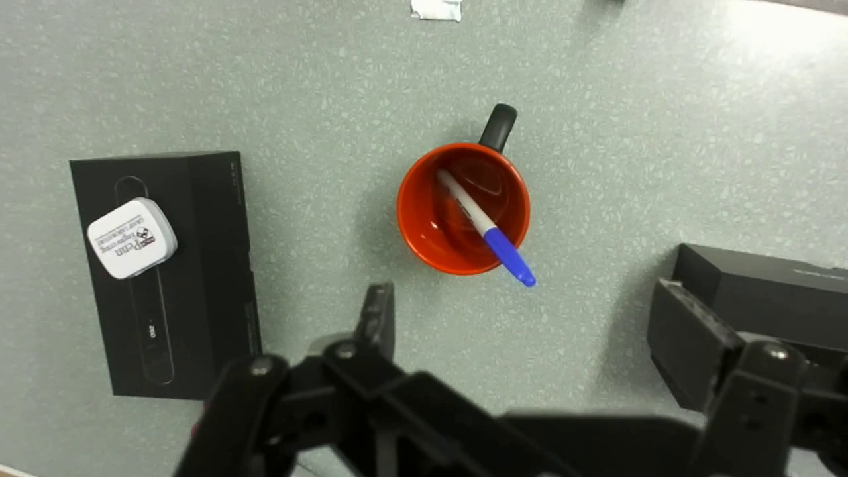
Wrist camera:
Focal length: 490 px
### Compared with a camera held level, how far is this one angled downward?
approximately 74°

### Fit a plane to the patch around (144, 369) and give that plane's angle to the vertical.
approximately 89°

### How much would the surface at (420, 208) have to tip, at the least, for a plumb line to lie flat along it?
approximately 8°

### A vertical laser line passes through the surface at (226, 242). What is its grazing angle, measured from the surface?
approximately 0°

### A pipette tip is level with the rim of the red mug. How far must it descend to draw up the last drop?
approximately 8.0 centimeters

